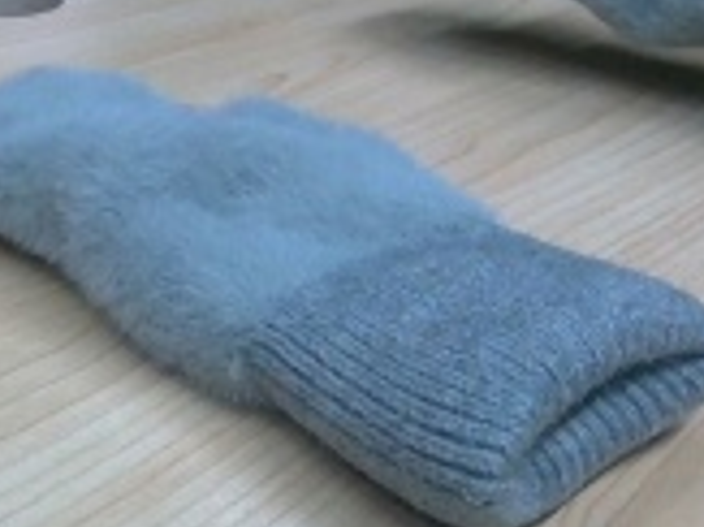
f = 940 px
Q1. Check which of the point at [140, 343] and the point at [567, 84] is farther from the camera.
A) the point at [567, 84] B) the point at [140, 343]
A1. A) the point at [567, 84]

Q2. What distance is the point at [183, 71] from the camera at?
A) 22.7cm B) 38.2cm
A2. B) 38.2cm

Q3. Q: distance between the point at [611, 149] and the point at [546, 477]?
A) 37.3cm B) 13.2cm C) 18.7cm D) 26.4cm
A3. C) 18.7cm

